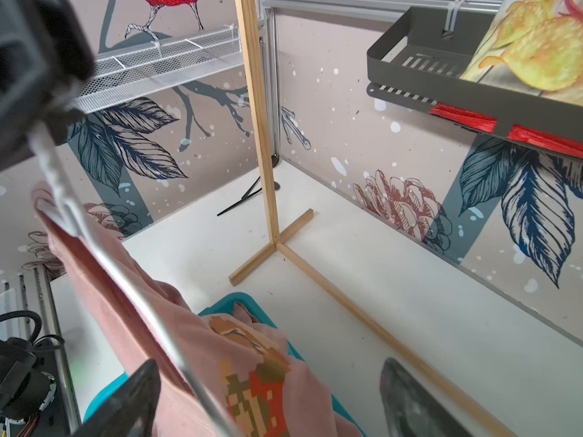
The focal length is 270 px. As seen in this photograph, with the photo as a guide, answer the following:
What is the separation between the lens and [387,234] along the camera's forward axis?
67.2 centimetres

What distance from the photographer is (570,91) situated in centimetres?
29.0

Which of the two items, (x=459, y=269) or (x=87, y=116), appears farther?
(x=459, y=269)

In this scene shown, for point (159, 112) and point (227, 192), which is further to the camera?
point (227, 192)

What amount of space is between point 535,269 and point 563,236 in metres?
0.077

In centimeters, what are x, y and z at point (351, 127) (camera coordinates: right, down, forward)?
(15.1, -21.8, 70.7)

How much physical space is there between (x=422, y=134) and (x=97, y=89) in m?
0.662

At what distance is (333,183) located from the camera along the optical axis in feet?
2.726

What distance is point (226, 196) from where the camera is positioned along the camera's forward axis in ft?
2.535

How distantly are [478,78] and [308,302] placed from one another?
1.385 ft

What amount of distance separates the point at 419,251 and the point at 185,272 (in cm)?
53.8

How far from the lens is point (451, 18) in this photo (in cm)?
40.8

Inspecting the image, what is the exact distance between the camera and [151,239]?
0.661 meters

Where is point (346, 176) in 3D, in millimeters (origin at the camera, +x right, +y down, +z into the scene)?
(154, -112, 785)

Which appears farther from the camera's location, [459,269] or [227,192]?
[227,192]

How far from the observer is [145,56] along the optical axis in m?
0.537

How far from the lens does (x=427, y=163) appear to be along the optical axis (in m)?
0.609

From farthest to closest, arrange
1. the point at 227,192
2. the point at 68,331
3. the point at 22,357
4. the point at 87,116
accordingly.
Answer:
the point at 227,192 → the point at 87,116 → the point at 68,331 → the point at 22,357

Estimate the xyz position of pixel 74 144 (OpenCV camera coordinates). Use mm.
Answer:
(-479, -151, 542)

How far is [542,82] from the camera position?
0.302 meters

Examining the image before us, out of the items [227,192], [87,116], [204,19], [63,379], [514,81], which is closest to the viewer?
[514,81]

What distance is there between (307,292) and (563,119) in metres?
0.431

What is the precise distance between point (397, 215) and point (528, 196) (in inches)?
9.99
